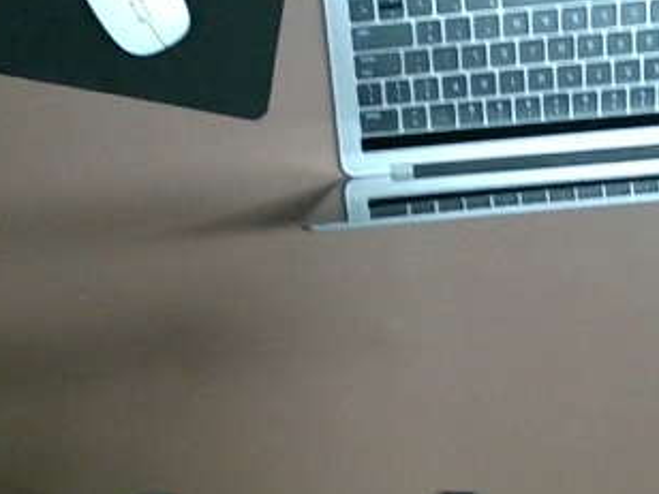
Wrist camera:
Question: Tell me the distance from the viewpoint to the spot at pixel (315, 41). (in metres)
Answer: 0.549 meters

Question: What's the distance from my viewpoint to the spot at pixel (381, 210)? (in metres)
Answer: 0.555 meters

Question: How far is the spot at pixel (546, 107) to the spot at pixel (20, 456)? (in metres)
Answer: 0.472 meters

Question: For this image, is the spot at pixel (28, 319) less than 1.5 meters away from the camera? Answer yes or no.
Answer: Yes

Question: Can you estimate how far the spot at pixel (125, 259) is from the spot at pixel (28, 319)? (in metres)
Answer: 0.089 meters

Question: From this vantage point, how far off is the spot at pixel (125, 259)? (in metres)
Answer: 0.602 meters

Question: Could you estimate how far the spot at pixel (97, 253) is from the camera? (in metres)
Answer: 0.603 meters

